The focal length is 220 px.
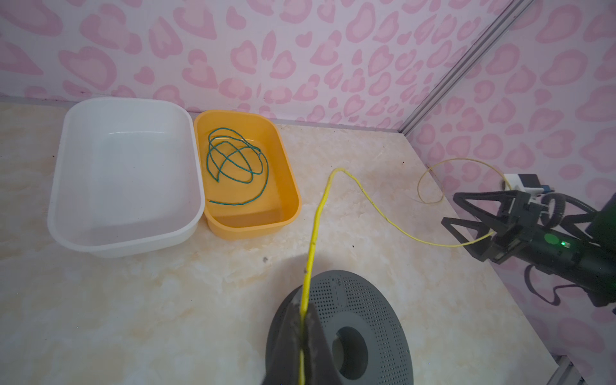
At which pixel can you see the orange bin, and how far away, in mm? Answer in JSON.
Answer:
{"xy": [253, 229], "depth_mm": 325}

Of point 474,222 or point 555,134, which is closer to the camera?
point 474,222

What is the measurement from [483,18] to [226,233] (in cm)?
80.8

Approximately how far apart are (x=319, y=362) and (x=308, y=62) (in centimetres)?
55.7

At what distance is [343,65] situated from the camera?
54.6cm

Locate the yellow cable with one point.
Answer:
[376, 207]

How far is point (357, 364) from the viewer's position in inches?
11.95

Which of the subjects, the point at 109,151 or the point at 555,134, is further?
the point at 555,134

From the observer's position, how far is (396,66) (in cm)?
60.2

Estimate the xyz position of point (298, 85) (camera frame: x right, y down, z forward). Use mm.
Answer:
(-3, -255, 548)

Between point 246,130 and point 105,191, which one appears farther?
point 246,130

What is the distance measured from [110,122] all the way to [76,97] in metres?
0.123

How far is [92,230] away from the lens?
0.303 m

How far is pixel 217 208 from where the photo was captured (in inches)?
15.14

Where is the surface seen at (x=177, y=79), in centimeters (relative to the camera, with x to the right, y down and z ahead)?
(-25.1, -21.7, 44.3)

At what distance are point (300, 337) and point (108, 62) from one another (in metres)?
0.527

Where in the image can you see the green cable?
(233, 204)

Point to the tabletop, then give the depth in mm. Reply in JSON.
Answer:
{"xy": [133, 317], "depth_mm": 275}

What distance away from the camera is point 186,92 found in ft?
1.541

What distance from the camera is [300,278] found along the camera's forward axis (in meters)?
0.381

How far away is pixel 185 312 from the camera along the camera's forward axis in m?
0.297
